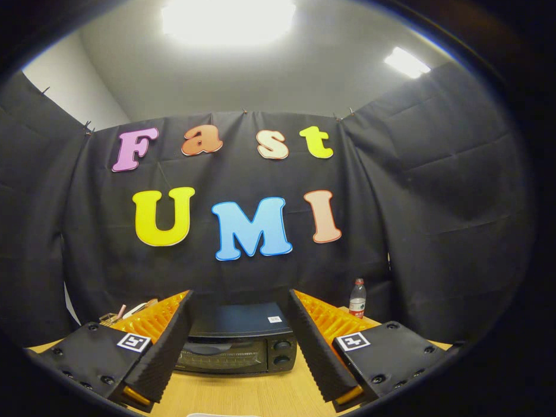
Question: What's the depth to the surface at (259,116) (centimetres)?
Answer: 117.9 centimetres.

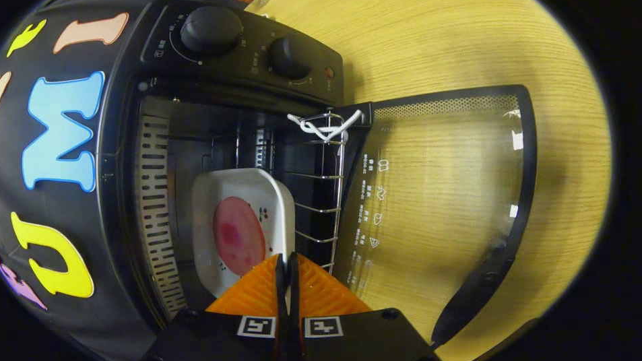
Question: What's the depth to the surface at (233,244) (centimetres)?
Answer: 18.8 centimetres.

